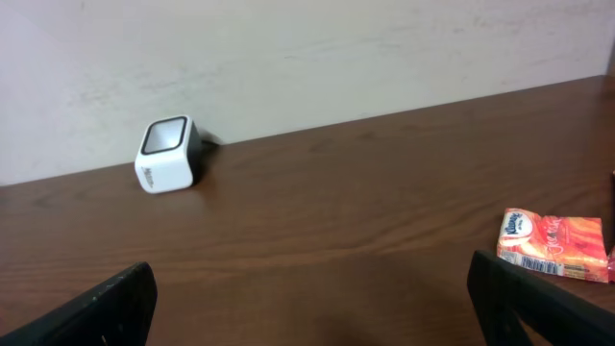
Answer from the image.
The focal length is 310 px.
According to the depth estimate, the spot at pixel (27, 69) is 557 millimeters from the camera.
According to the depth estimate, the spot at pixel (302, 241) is 349 millimeters from the camera.
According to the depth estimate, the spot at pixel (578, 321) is 58 millimeters from the camera.
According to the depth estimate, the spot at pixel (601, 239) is 244 millimeters from the camera.
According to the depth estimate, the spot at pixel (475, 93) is 569 millimeters from the camera.
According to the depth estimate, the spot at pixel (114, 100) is 585 millimeters from the camera.
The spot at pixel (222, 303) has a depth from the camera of 299 millimeters.
